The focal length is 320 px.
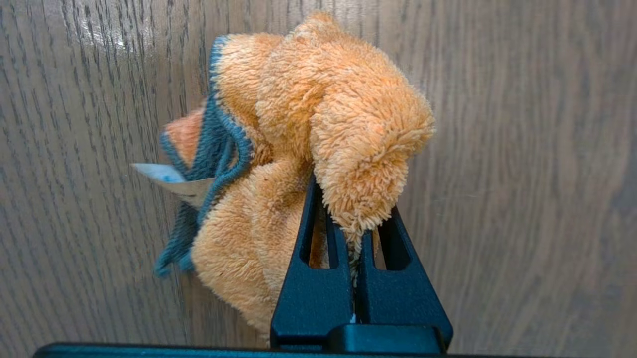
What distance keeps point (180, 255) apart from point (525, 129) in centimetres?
18.5

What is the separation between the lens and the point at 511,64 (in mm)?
152

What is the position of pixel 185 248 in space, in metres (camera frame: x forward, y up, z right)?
(0.157, -0.033, -0.065)

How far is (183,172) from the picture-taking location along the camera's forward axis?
0.476 ft

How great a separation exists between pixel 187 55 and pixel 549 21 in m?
0.17

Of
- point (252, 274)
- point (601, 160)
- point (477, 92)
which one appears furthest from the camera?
point (601, 160)

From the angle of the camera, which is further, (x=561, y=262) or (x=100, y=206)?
(x=561, y=262)

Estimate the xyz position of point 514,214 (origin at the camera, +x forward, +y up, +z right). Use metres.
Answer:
(0.178, -0.019, 0.110)

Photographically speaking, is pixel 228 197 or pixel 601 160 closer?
pixel 228 197

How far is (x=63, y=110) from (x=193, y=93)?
0.178 feet

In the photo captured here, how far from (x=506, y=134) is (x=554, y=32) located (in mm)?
52

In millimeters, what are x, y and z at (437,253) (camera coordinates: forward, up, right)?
(174, -39, 65)

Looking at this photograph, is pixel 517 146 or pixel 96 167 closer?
pixel 96 167

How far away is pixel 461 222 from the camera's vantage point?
17.2 cm

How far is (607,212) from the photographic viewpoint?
0.19m

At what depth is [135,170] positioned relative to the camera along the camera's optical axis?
14.5 centimetres

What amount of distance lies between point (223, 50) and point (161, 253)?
3.93 inches

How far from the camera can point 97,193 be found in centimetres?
14.5

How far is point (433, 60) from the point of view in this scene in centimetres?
14.7

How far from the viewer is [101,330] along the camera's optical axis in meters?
0.16

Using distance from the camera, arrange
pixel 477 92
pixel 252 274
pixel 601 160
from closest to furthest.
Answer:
pixel 252 274 < pixel 477 92 < pixel 601 160

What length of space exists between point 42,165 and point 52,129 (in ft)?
0.06

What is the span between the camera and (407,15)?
0.463 feet
